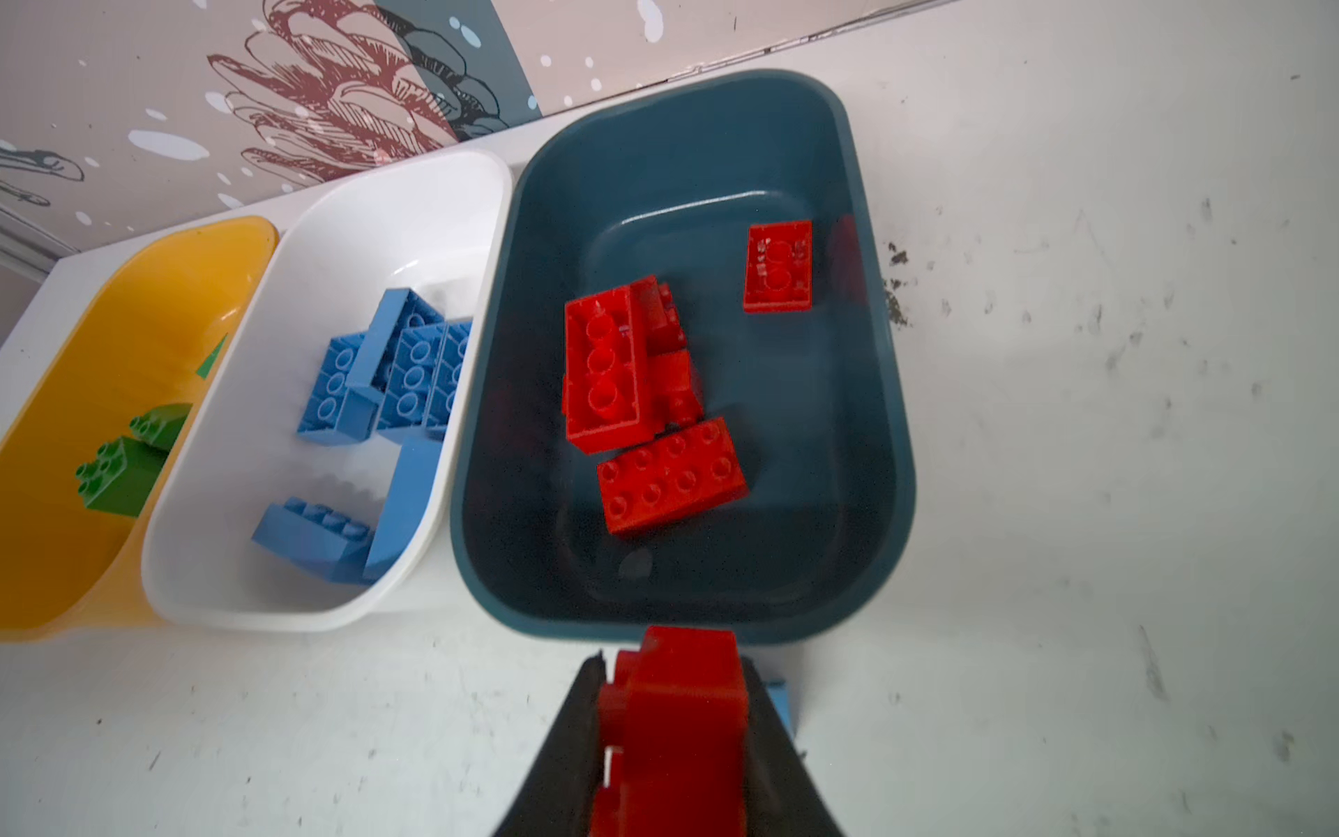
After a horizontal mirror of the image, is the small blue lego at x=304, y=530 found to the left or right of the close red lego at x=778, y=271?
Right.

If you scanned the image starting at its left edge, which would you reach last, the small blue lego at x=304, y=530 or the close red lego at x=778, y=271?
The close red lego.

